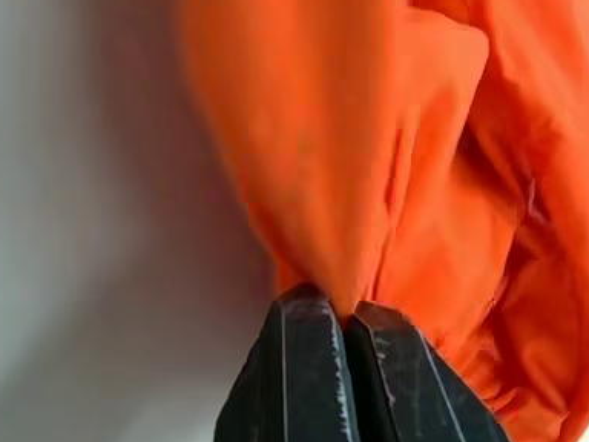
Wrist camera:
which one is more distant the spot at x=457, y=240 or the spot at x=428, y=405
the spot at x=457, y=240

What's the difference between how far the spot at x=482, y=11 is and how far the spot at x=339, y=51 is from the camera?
4.5 cm

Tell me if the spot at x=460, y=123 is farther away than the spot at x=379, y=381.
yes

